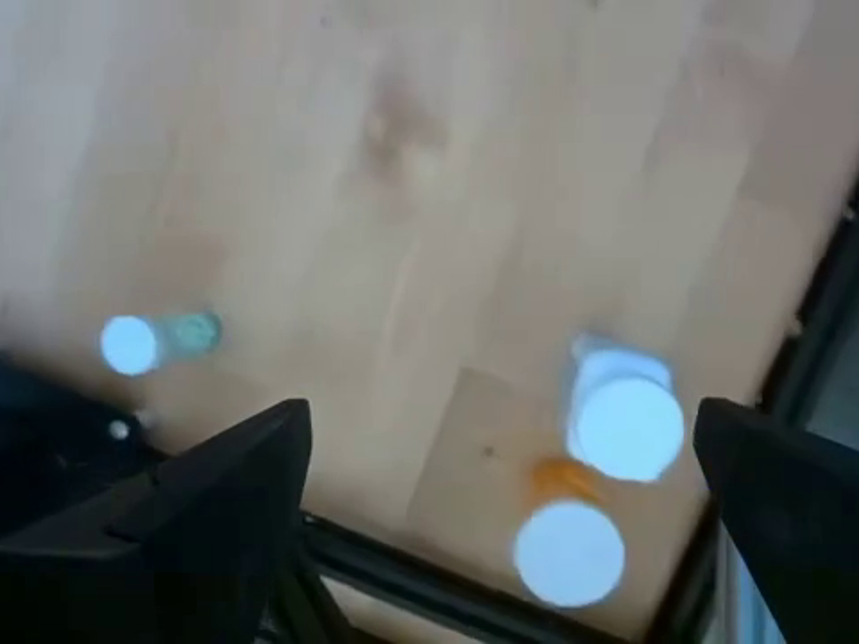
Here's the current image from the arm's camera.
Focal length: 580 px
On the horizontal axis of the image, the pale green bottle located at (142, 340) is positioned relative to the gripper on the left.
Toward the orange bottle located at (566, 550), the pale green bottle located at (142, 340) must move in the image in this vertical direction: down.
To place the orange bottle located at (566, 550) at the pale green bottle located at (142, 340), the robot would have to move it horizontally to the left in the image.
